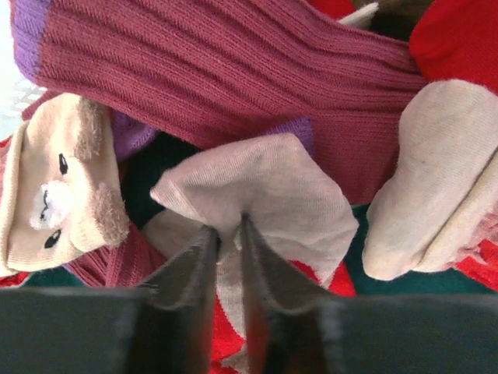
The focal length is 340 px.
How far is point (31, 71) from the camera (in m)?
0.104
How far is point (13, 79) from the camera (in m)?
0.177
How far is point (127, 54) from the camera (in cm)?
10.6
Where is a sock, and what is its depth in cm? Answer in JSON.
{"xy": [457, 122], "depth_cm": 10.7}
